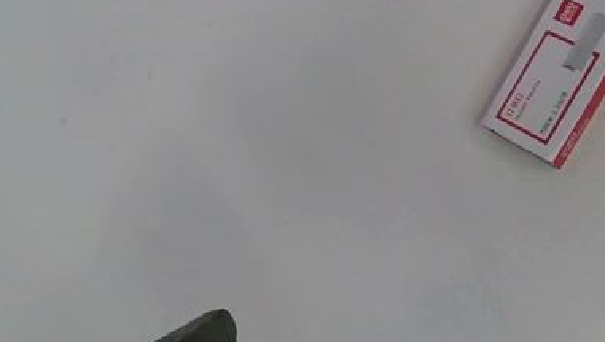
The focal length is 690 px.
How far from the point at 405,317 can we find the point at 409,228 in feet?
0.13

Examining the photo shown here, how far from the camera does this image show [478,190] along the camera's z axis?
298 millimetres

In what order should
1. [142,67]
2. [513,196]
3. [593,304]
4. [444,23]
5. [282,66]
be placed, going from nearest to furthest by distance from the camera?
[593,304]
[513,196]
[444,23]
[282,66]
[142,67]

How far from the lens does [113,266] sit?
1.356ft

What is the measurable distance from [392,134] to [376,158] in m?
0.01

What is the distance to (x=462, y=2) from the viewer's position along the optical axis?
320 millimetres

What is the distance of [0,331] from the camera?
457 mm

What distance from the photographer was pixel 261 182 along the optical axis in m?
0.36

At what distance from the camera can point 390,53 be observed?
336mm

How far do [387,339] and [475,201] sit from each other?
75 mm

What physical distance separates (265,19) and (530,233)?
186 millimetres

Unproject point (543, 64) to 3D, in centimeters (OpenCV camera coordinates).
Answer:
(10.4, -4.7, 28.9)

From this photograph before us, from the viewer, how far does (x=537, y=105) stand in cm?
28.7

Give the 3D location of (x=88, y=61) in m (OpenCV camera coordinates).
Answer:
(-0.123, -0.064, 0.454)

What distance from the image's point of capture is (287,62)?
14.58 inches

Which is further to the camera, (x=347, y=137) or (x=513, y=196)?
(x=347, y=137)

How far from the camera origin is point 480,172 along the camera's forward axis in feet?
0.98

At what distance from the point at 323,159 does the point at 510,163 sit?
0.314 ft

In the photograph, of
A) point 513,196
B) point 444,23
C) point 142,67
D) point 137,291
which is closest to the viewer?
point 513,196

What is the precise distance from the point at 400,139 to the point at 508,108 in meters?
0.06

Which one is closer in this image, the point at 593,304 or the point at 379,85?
the point at 593,304

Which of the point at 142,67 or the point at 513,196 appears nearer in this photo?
the point at 513,196

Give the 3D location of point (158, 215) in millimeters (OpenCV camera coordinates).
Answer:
(-76, 26, 401)
